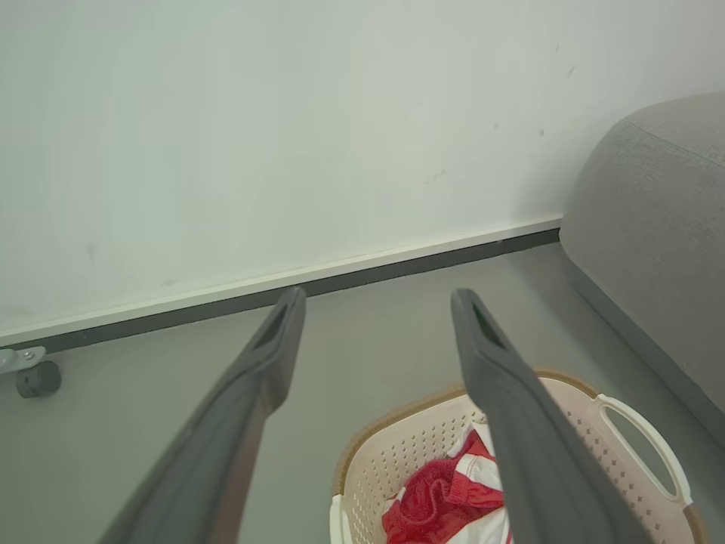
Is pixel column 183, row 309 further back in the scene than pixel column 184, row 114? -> yes
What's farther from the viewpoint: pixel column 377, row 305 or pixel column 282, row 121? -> pixel column 377, row 305
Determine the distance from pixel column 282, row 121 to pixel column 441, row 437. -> around 47.4 cm
